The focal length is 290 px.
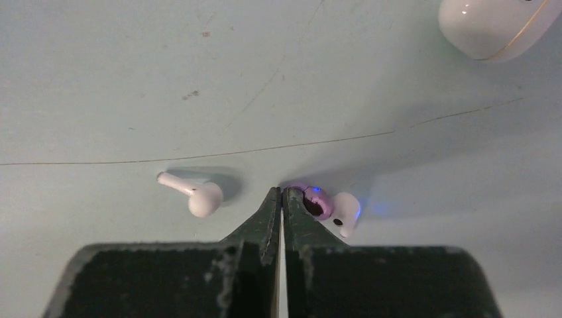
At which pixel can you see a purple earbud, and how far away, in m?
[317, 201], 0.144 m

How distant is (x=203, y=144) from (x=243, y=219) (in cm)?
4.8

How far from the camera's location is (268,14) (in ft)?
0.381

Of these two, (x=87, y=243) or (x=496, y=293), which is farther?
(x=496, y=293)

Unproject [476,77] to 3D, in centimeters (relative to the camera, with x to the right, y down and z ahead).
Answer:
(9.6, -4.1, 14.0)

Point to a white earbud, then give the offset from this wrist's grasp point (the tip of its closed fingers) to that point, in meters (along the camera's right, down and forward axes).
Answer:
(346, 213), offset (0.036, 0.012, 0.008)

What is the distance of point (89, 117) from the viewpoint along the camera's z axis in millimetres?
123

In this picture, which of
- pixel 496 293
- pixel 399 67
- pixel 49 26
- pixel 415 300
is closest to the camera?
pixel 415 300

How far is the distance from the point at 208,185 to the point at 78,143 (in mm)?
60

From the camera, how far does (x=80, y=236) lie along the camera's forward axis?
5.74 inches

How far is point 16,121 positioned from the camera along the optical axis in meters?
0.119

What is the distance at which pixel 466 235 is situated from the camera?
18.5 centimetres

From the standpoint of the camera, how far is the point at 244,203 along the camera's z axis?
0.495 ft

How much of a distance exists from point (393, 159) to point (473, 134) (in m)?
0.047

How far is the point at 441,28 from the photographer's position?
121mm

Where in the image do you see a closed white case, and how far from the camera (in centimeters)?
(497, 27), 11.0 centimeters

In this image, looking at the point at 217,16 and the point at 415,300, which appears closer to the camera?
the point at 415,300

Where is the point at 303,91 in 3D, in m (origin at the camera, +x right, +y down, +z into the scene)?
(0.009, -0.032, 0.131)

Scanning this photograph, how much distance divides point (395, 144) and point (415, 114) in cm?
1.8

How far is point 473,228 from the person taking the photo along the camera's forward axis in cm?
18.4
